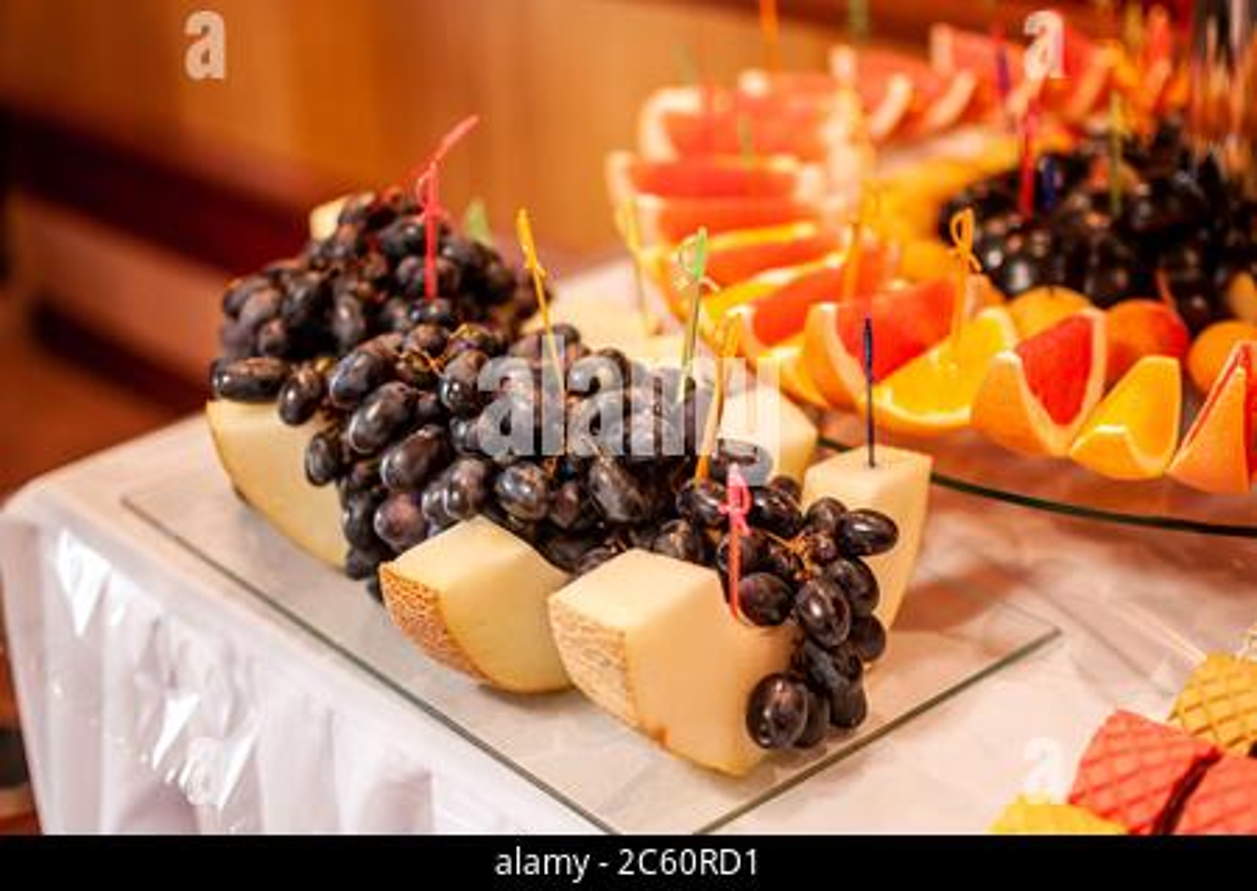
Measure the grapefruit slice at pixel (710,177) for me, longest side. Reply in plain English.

Tip to tip, the grapefruit slice at pixel (710,177) measures about 10.6 cm.

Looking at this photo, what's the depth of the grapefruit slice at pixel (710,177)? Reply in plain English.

The camera sees the grapefruit slice at pixel (710,177) at a depth of 132.1 cm.

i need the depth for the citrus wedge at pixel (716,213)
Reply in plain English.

Measured from the camera, the citrus wedge at pixel (716,213) is 127.5 cm away.

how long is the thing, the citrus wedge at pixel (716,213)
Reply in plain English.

The estimated length of the citrus wedge at pixel (716,213) is 8.8 cm.

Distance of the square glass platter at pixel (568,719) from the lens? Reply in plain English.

Relative to the camera, the square glass platter at pixel (568,719) sits at a depth of 100.6 cm.

